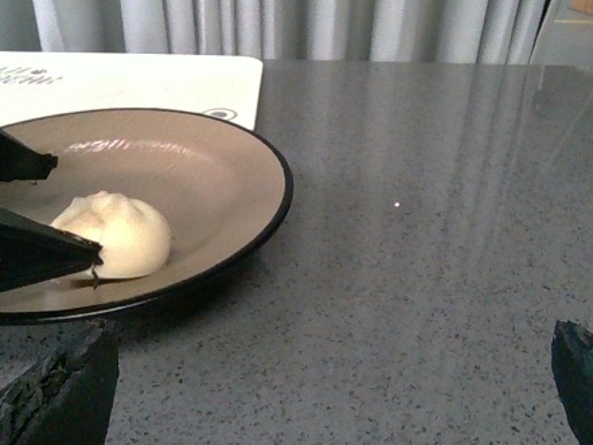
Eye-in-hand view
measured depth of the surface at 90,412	87 millimeters
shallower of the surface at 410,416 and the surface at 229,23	The surface at 410,416
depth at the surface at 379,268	315 millimeters
